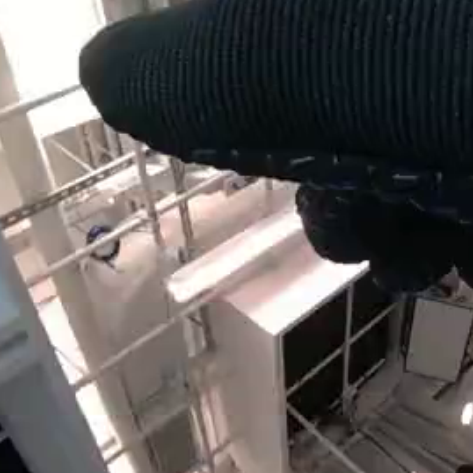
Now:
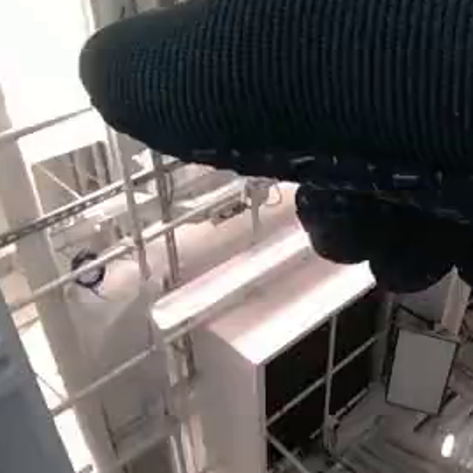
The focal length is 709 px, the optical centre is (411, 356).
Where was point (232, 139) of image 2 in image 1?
on the gripper
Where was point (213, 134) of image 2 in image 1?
on the gripper
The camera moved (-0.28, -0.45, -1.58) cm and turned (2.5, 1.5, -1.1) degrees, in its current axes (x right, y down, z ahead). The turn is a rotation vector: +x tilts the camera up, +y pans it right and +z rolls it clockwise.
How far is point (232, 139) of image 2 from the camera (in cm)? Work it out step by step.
In image 1: it moves with the camera, so can't triangulate
Depth by eye ≈ 8.1 cm
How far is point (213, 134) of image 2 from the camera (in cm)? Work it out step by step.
In image 1: it moves with the camera, so can't triangulate
Depth by eye ≈ 8.1 cm
